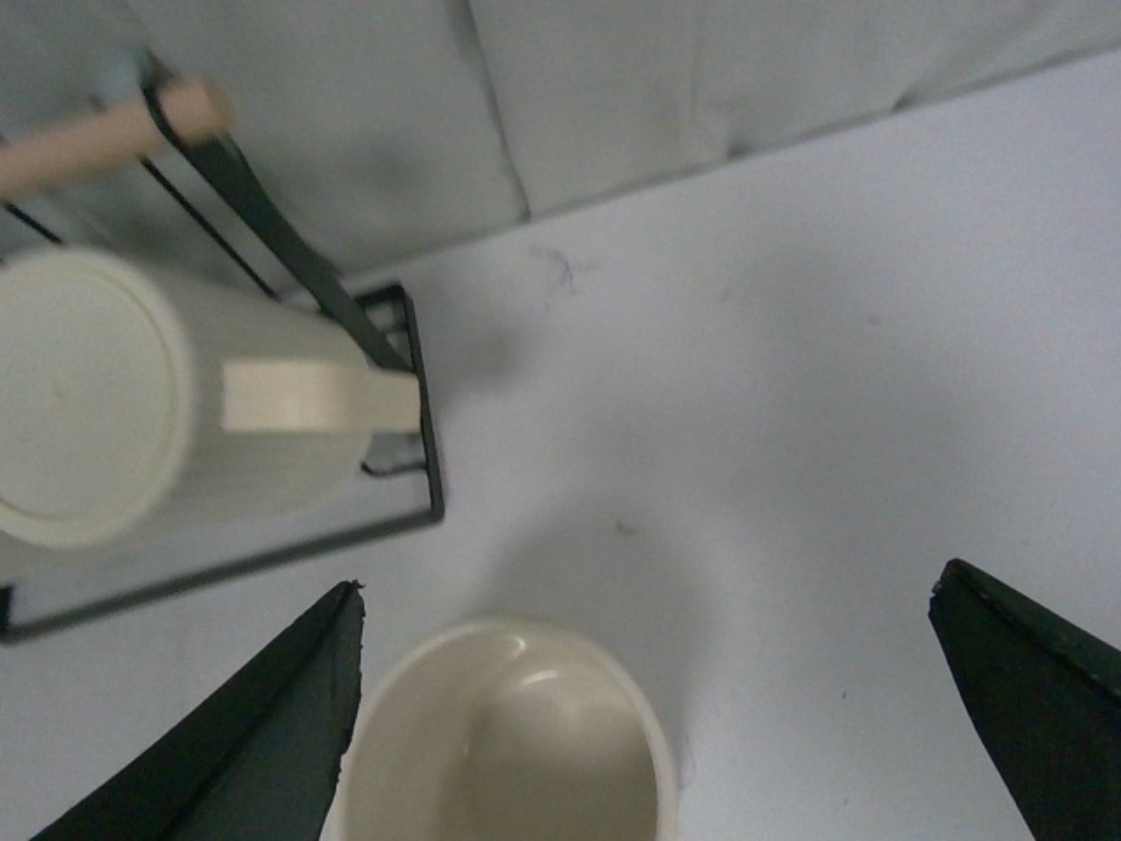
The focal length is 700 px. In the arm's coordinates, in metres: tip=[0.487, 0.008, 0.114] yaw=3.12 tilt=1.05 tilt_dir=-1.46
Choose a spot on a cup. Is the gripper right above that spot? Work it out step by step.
Cup: at (172, 402)
Spot straight below the gripper: (687, 729)
Offset right in the picture ≈ -0.109 m
Offset up in the picture ≈ 0.057 m
Picture right, in the arm's axes = (cos(yaw), sin(yaw)) = (cos(3.12), sin(3.12)) = (-1.000, 0.022)
Picture up, in the arm's axes = (-sin(yaw), cos(yaw)) = (-0.022, -1.000)
Move = offset right × picture right + offset up × picture up = -0.109 × (-1.000, 0.022) + 0.057 × (-0.022, -1.000) = (0.108, -0.059) m
Target = tip + move = (0.487, 0.008) + (0.108, -0.059) = (0.595, -0.051) m
Distance to move = √(0.108² + (-0.059)²) = 0.123 m
Lined up (within 0.02 m)? 0.123 ≥ 0.02, so no
